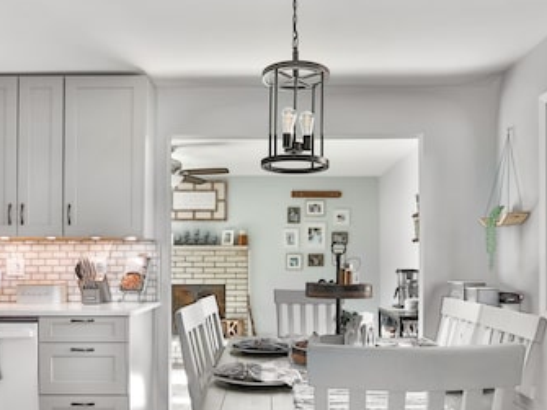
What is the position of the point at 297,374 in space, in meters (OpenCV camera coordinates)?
(0.09, 0.60, 2.13)

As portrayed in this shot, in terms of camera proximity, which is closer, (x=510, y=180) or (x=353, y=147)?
(x=510, y=180)

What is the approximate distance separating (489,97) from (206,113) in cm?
204

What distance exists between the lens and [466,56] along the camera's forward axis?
158 inches

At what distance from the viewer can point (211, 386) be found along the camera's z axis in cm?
202

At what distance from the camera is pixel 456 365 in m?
1.28

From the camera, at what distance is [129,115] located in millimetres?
4270

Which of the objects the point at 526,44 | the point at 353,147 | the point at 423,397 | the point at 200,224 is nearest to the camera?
the point at 423,397

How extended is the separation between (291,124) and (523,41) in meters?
2.06

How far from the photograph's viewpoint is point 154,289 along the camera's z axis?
4566 millimetres

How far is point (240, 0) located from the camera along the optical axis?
3157 millimetres

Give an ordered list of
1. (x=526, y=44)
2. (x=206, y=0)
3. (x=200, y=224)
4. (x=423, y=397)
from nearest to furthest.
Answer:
(x=423, y=397) → (x=206, y=0) → (x=526, y=44) → (x=200, y=224)

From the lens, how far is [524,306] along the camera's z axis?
3841 mm

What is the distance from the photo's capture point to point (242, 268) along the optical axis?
8.86 metres

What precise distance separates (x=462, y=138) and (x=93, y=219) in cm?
268

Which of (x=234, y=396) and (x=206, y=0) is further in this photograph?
(x=206, y=0)

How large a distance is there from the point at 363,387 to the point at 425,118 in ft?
11.9

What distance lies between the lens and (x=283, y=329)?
11.9 feet

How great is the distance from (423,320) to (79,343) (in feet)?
7.81

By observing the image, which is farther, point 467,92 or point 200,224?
point 200,224

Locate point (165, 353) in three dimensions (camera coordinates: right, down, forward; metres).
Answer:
(-0.79, 1.09, 4.48)

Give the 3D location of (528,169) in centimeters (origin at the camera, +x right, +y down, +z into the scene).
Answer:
(160, -22, 396)

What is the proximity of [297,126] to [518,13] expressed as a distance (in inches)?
61.2
